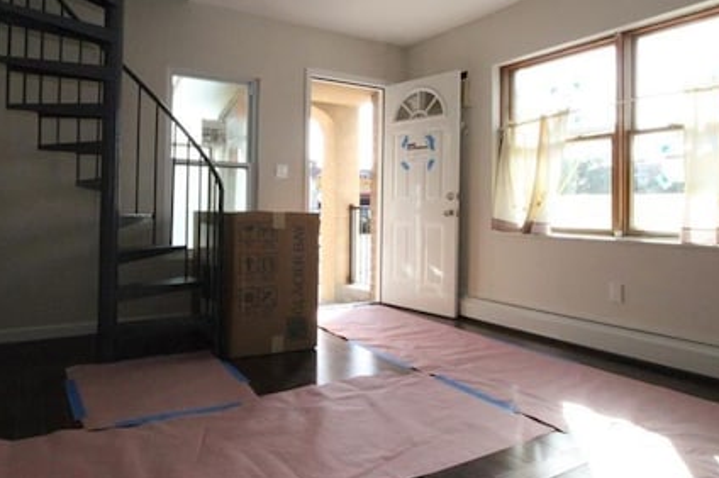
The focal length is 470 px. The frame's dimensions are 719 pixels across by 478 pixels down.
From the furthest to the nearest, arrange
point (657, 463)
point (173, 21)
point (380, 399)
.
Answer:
point (173, 21) → point (380, 399) → point (657, 463)

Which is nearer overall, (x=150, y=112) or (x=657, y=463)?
(x=657, y=463)

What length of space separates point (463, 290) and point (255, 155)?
2.27 meters

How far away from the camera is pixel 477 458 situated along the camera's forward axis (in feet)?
6.47

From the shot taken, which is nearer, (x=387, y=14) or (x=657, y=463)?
(x=657, y=463)

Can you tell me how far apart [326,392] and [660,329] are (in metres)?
2.20

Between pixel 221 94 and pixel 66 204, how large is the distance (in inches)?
61.0

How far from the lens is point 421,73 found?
4.82 m

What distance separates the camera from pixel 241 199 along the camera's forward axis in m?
4.10

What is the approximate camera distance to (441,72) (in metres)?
4.58

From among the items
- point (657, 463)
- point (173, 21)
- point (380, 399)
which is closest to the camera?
point (657, 463)

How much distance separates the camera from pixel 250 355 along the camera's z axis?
3.09m

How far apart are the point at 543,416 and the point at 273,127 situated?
302cm

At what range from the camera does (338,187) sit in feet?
21.6

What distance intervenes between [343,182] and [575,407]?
460cm

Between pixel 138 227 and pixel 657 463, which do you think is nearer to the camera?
pixel 657 463

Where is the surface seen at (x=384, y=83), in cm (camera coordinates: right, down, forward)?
(24, -163, 481)

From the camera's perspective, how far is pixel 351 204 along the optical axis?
6609mm

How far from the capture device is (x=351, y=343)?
3.48 metres

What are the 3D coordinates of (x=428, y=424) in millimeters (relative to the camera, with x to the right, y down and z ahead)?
(295, 824, 2230)

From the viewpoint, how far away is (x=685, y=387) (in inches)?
113

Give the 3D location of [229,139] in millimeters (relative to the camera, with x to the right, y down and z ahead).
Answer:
(-1166, -890, 4027)

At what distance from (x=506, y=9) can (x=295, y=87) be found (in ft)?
6.34
